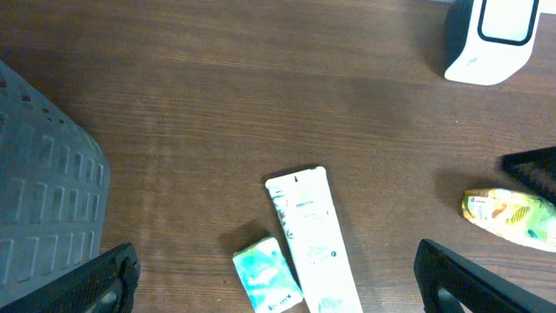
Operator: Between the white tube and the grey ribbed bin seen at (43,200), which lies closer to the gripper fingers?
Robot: The grey ribbed bin
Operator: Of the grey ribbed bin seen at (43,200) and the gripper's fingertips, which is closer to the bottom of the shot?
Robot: The gripper's fingertips
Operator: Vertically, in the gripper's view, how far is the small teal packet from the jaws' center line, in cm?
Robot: 17.6 cm down
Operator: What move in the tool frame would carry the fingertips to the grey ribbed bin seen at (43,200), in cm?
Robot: 16.9 cm left, 4.4 cm down and 9.6 cm forward
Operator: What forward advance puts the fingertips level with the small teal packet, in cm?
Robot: About 14.8 cm
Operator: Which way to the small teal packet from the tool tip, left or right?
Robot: Left
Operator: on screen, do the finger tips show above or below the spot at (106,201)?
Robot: Below
